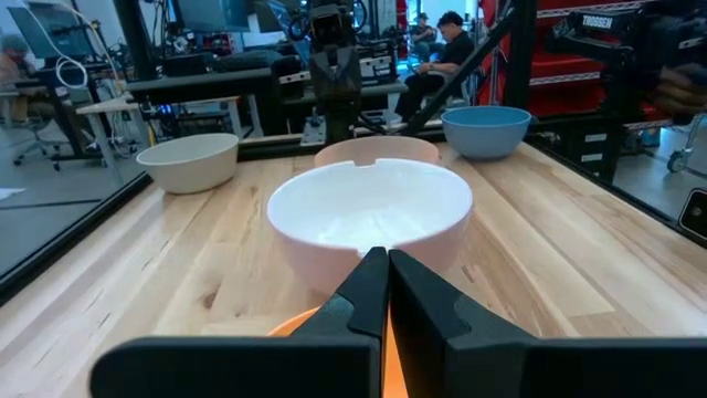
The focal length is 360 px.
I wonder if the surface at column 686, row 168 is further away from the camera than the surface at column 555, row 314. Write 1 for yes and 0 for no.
1

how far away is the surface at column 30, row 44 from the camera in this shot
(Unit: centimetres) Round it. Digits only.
333

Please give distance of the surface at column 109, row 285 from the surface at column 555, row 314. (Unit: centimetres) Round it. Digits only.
45

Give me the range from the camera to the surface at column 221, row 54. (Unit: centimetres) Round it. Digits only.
112

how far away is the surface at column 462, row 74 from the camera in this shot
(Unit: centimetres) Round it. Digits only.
71

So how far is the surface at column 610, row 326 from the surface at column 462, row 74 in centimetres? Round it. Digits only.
55

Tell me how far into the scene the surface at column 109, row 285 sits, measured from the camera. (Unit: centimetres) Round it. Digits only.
39

